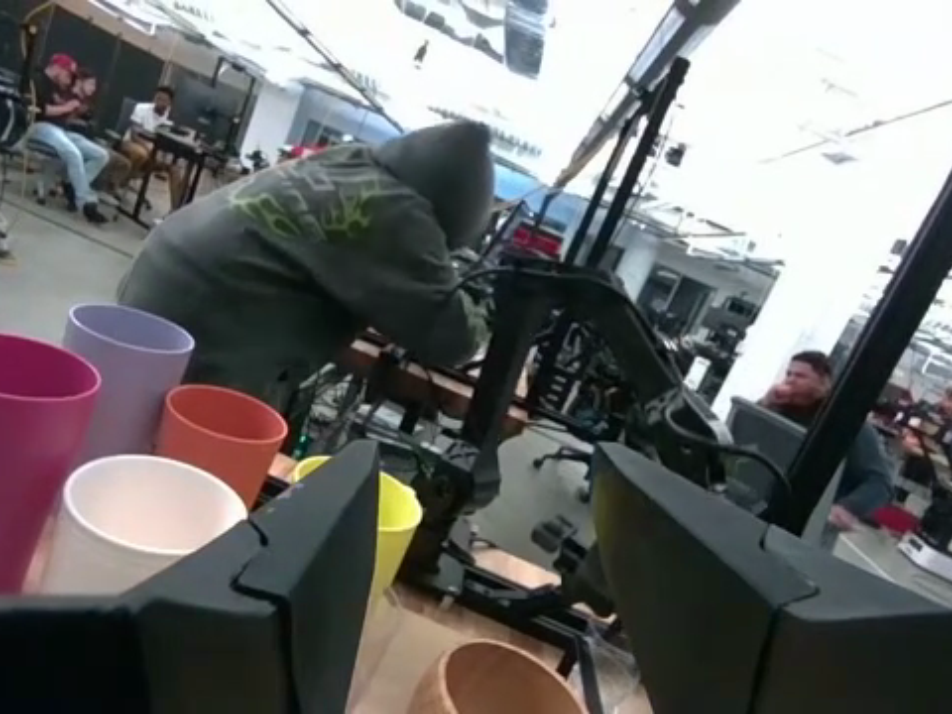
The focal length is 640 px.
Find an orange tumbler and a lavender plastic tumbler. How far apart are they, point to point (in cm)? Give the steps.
Orange tumbler: at (193, 435), depth ≈ 38.4 cm
Lavender plastic tumbler: at (137, 383), depth ≈ 39.5 cm
Offset in the image plane ≈ 4.9 cm
Depth offset = 39.5 - 38.4 = 1.1 cm
Distance = √(offset in the image plane² + depth offset²) = √(4.9² + 1.1²) = 5.0 cm
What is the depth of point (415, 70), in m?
5.139
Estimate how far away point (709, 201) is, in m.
4.838
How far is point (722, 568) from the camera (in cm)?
6.7
